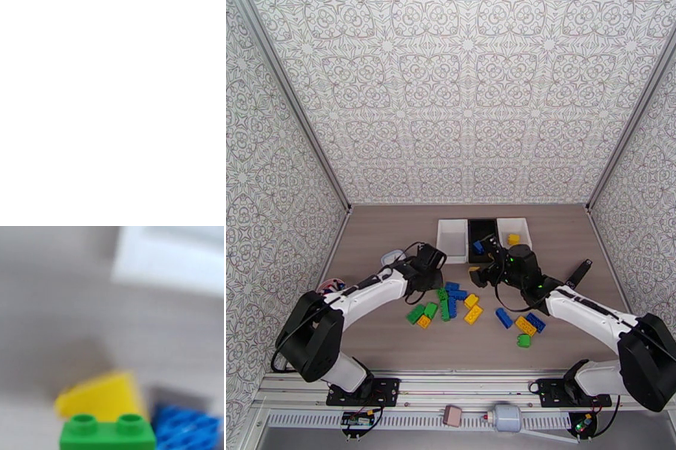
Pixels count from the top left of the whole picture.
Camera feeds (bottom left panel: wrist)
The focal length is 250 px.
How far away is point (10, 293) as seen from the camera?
151mm

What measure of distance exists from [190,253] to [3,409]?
0.148m

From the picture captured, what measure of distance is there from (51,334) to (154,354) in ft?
0.226

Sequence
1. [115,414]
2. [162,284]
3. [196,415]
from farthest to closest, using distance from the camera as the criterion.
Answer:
[162,284] → [196,415] → [115,414]

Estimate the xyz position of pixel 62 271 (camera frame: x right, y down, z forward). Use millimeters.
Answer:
(-32, -44, 158)

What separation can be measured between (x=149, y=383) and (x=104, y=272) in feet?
0.262

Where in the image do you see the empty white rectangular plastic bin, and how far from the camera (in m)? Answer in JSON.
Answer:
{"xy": [186, 276], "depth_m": 0.138}

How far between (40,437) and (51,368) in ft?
0.151

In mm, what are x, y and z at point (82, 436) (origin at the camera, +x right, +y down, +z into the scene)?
(-9, 30, 73)

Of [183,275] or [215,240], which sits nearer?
[183,275]

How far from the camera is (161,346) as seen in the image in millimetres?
168

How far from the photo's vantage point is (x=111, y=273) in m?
0.164

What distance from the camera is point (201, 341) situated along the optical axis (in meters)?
0.174

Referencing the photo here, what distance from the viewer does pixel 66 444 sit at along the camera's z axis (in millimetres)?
70

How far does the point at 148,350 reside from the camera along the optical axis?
0.166 meters

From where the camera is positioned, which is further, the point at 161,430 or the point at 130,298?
the point at 130,298

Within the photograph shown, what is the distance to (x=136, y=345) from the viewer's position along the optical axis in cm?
16.4

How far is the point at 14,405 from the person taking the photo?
14.7 cm
